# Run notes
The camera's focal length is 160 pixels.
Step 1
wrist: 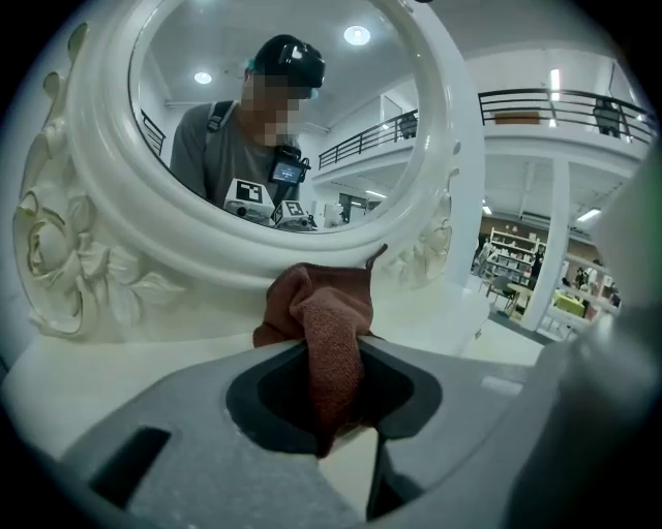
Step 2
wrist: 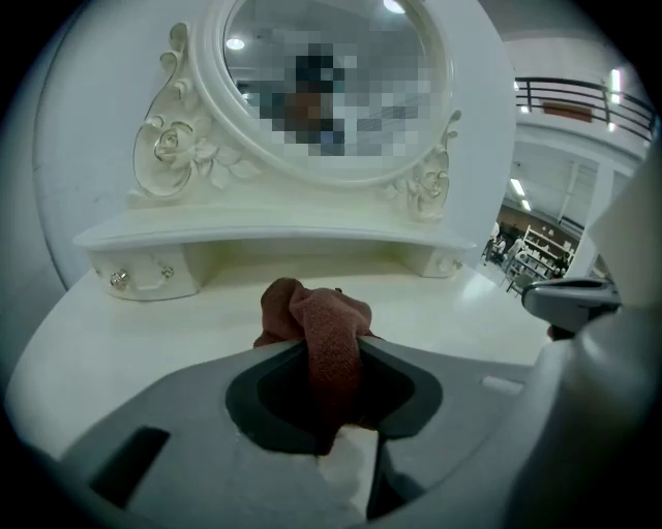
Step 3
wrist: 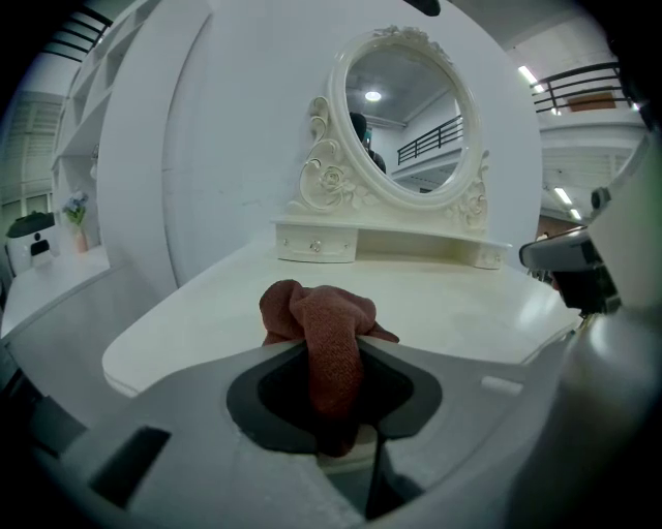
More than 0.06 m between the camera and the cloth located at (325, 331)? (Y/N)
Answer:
Y.
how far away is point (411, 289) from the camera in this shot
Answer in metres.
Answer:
Approx. 0.258 m.
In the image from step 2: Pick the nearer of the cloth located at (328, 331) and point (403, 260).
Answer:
The cloth located at (328, 331).
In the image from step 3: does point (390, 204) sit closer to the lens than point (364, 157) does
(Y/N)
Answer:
N.
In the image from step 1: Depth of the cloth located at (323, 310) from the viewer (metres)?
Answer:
Approx. 0.103 m.
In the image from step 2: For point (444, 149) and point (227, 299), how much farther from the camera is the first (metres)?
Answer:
Approx. 0.112 m.
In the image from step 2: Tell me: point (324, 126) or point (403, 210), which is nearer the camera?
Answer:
Point (324, 126).
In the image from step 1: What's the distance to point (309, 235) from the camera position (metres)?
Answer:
Approx. 0.131 m.
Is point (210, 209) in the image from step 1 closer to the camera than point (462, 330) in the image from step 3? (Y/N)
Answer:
Y.
